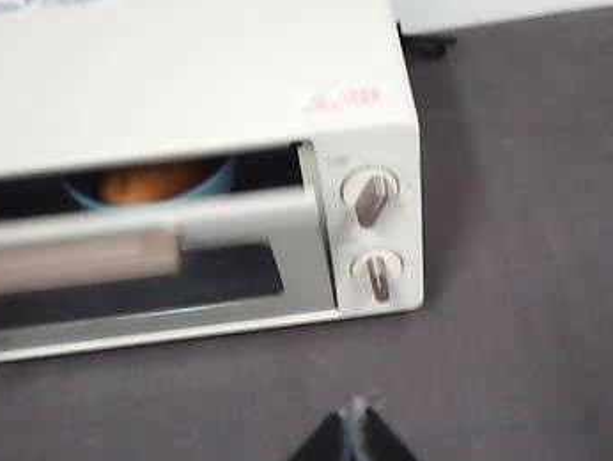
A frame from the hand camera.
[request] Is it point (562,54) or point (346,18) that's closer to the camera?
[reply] point (346,18)
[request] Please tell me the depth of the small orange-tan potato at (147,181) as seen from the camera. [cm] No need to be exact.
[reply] 52 cm
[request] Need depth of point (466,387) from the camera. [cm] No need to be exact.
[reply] 56 cm
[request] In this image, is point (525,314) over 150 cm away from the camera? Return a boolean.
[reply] false
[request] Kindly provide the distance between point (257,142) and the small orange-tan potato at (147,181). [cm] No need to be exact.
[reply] 9 cm
